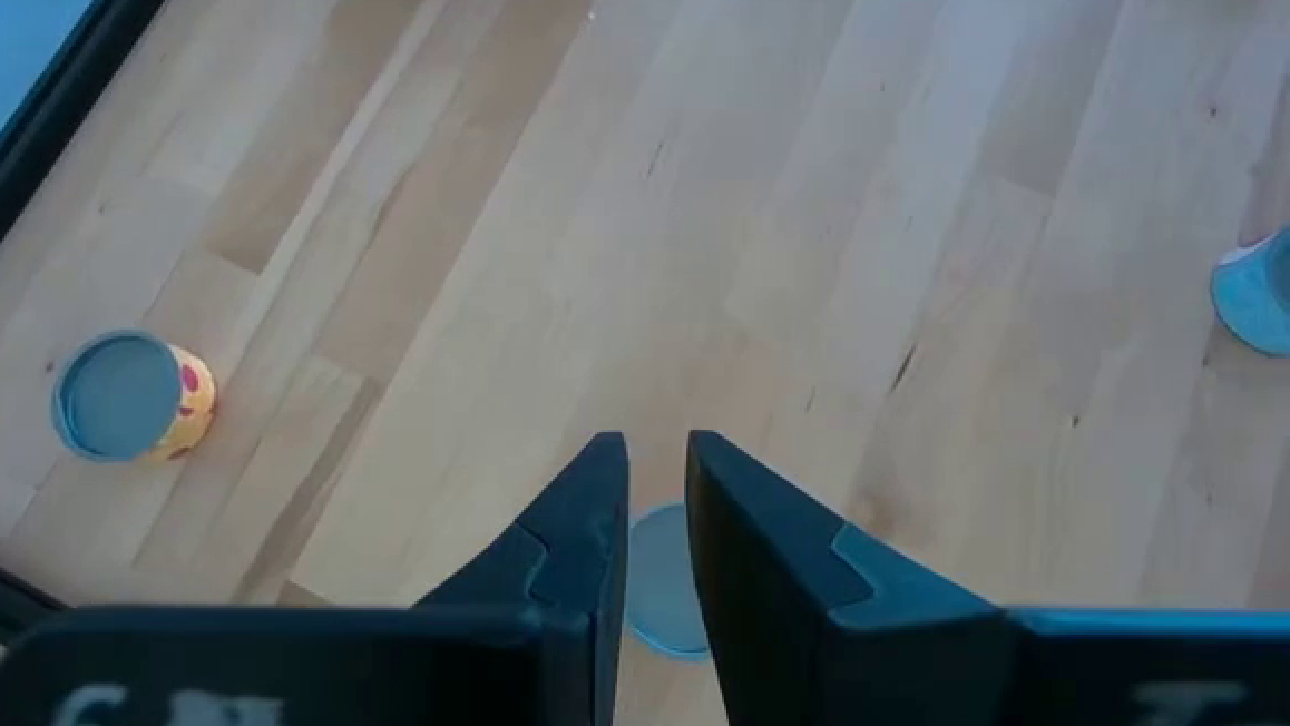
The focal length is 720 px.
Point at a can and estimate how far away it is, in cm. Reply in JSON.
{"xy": [134, 390], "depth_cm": 35.1}
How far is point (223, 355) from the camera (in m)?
0.39
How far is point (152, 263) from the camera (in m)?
0.40
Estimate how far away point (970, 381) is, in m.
0.37
